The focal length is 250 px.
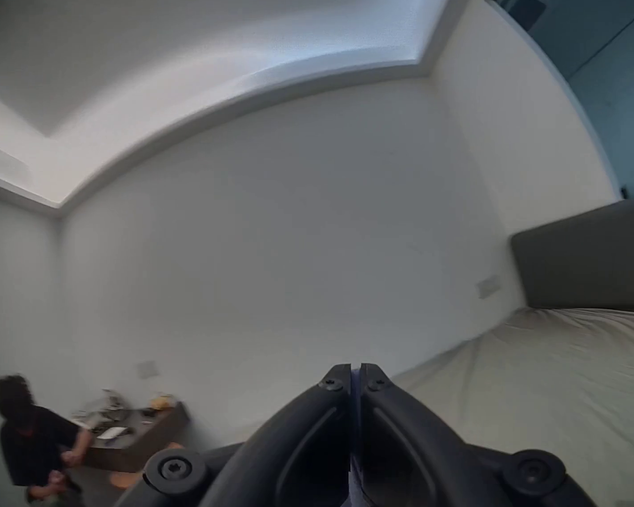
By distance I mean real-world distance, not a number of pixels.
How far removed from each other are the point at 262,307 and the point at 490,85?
1.814 metres

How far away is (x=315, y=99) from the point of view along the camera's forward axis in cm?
149.0

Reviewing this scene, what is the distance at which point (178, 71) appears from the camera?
143.7 cm

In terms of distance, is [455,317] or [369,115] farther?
[369,115]

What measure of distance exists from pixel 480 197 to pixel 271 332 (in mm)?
1505

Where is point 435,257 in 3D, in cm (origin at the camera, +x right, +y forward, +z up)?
(66.8, 132.1, -2.2)

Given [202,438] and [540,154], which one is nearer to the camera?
[540,154]

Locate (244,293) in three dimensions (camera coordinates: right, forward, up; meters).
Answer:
(-0.397, 1.333, -0.211)

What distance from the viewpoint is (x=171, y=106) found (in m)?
1.428

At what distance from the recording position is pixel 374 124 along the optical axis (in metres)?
1.447

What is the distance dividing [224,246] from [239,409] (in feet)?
3.048

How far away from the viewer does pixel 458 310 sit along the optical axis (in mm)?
1277

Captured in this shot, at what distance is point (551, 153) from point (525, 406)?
115.4 centimetres

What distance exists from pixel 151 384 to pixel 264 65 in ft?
7.307

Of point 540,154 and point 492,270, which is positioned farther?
point 492,270

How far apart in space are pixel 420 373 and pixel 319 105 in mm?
1723

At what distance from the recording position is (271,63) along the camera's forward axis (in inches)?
56.89

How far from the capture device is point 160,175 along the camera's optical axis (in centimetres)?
146.1

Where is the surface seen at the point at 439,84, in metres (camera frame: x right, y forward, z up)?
(0.846, 1.437, 1.269)

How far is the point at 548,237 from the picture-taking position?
0.941 metres

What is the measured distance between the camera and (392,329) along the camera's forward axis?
127.9cm
